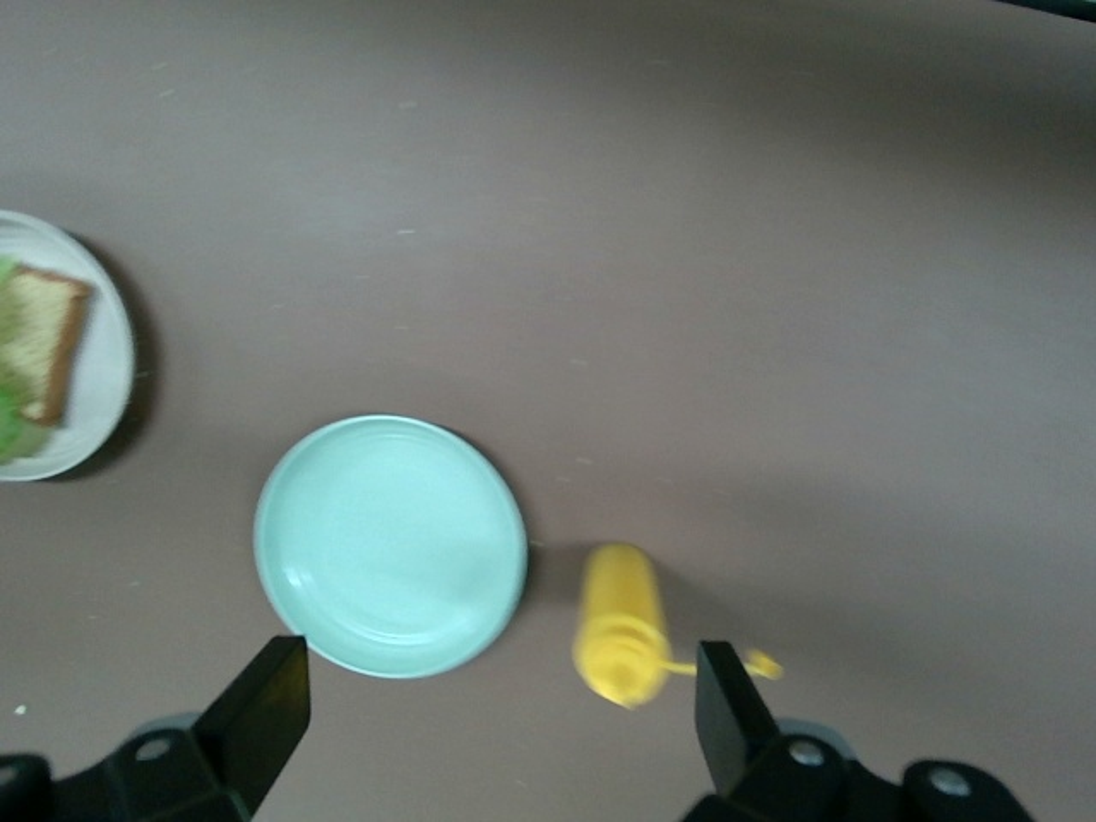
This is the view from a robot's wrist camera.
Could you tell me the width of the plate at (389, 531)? That'd be about 20.1 centimeters.
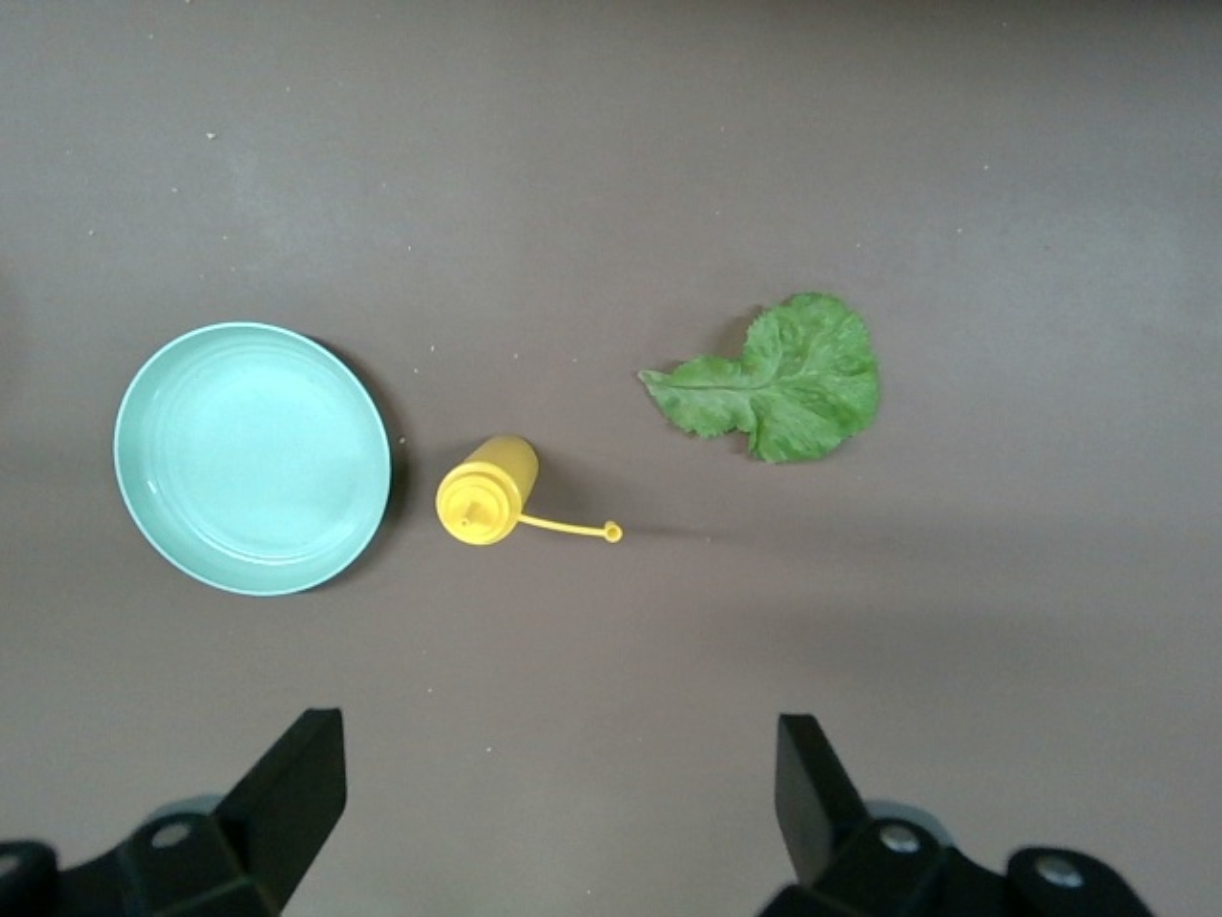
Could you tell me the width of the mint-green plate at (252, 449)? That'd be about 19.7 centimeters.
